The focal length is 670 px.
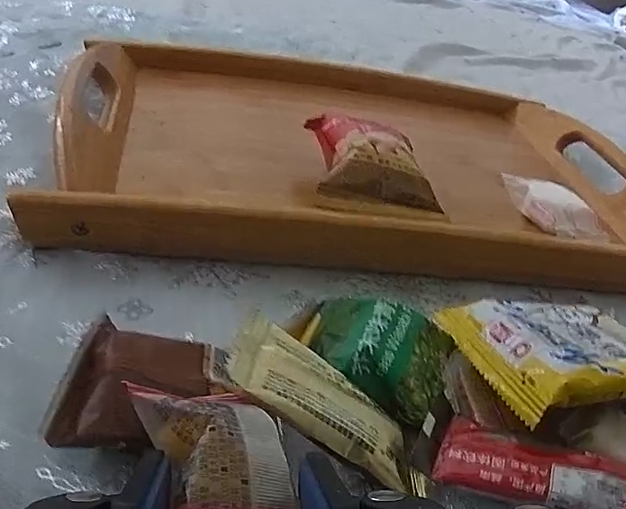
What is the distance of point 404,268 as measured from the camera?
1.026 ft

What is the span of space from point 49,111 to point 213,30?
0.23 m

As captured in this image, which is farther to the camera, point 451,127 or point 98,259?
point 451,127

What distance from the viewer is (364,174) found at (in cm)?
31.8

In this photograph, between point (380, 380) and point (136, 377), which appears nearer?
point (136, 377)

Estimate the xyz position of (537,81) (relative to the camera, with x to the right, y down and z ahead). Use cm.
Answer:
(26.7, -20.5, 74.8)

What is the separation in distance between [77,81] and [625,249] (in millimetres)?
311

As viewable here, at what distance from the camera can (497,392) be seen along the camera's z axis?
235mm

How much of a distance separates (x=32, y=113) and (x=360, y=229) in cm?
22.3

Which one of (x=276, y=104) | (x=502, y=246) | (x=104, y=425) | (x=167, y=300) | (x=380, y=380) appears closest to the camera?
(x=104, y=425)

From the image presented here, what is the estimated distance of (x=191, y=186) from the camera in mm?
336

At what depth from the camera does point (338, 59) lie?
621 millimetres

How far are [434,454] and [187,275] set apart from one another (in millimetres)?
129

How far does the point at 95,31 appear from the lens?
1.792 ft

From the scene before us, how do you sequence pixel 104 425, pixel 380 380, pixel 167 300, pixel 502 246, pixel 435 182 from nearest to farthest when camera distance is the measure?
1. pixel 104 425
2. pixel 380 380
3. pixel 167 300
4. pixel 502 246
5. pixel 435 182

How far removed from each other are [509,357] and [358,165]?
12.3 cm

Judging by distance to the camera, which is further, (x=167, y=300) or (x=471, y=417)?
(x=167, y=300)

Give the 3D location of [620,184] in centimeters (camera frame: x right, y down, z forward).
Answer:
(23.1, -5.5, 46.7)

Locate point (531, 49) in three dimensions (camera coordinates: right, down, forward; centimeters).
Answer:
(32.2, -29.8, 91.5)

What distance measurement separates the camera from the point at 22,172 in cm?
32.3

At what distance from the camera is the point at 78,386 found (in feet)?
0.62

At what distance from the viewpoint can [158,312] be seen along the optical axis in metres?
0.26

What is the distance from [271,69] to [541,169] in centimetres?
21.5
